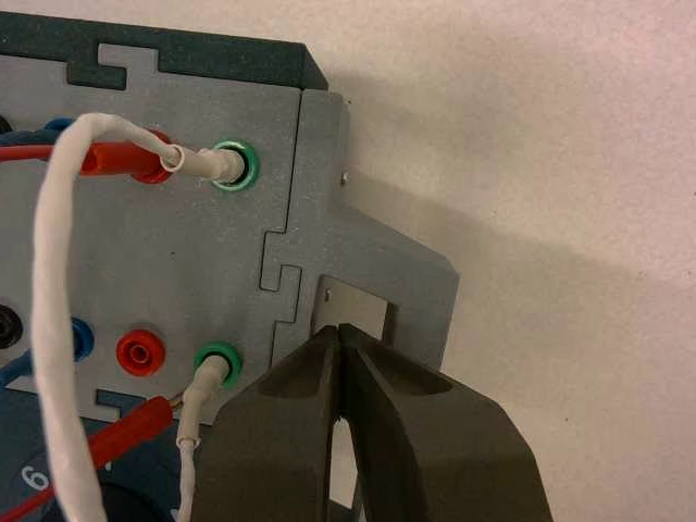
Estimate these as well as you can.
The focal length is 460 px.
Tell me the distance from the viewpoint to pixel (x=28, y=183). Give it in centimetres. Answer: 11.6cm
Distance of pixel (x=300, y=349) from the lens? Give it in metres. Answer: 0.115m
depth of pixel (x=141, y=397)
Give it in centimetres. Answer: 13.0cm
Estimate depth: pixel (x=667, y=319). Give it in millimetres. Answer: 164mm
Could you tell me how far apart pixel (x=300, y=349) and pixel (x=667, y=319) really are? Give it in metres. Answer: 0.128m
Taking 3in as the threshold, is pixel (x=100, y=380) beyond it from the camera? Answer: yes
